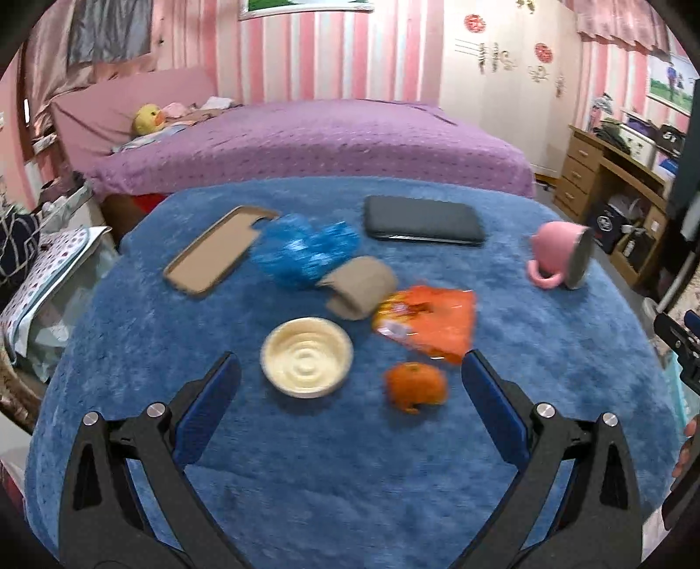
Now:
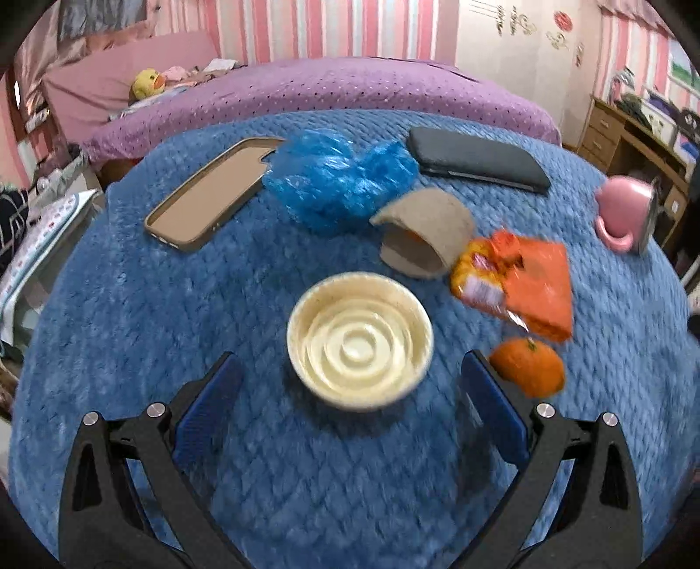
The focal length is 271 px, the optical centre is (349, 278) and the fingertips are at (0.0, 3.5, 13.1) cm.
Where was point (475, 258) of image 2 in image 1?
[393, 306]
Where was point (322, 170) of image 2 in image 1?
[286, 250]
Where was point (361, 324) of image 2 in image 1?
[308, 349]
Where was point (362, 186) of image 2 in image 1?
[316, 259]
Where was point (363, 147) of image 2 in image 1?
[326, 218]
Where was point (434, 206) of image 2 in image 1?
[363, 272]
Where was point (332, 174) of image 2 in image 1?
[293, 253]
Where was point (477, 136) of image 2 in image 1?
[426, 199]
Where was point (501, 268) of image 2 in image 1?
[414, 312]
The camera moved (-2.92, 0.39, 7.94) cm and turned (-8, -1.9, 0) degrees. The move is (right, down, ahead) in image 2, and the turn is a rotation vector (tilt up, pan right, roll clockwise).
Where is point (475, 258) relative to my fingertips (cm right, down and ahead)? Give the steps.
In image 1: (393, 306)
Lens distortion: too large to triangulate
Estimated depth ≈ 14.5 cm
Right of the camera ≈ 7.3 cm
Down from the camera ≈ -1.1 cm
From the fingertips = (right, down, depth) − fingertips = (7.3, -1.1, 14.5) − (0.0, 3.5, 13.1) = (7.3, -4.6, 1.4) cm
Would the fingertips close on that exact spot? no
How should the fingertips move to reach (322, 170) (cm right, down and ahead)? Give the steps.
In image 1: (286, 250)
Lens distortion: too large to triangulate
Estimated depth ≈ 14.0 cm
Right of the camera ≈ -1.5 cm
Down from the camera ≈ -5.9 cm
From the fingertips = (right, down, depth) − fingertips = (-1.5, -5.9, 14.0) − (0.0, 3.5, 13.1) = (-1.5, -9.4, 0.9) cm
Would the fingertips close on that exact spot? no
